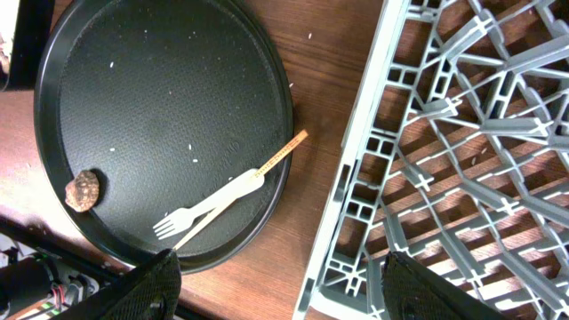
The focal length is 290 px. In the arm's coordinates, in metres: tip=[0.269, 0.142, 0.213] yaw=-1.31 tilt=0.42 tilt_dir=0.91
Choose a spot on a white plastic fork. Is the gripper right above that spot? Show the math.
White plastic fork: at (176, 222)
Spot straight below the gripper: (326, 192)
Gap right in the image ~ -0.199 m
Gap up in the image ~ -0.072 m
Image right, in the arm's axes = (cos(yaw), sin(yaw)) = (cos(-1.31), sin(-1.31)) = (0.258, -0.966)
Image up, in the arm's axes = (-sin(yaw), cos(yaw)) = (0.966, 0.258)
Move = gap right * image right + gap up * image up = -0.199 * (0.258, -0.966) + (-0.072) * (0.966, 0.258) = (-0.121, 0.174) m
Target = tip + move = (0.269, 0.142) + (-0.121, 0.174) = (0.148, 0.316) m
Length of the move = sqrt((-0.121)**2 + 0.174**2) = 0.212 m
Lined up (within 0.02 m)? 0.212 >= 0.02, so no
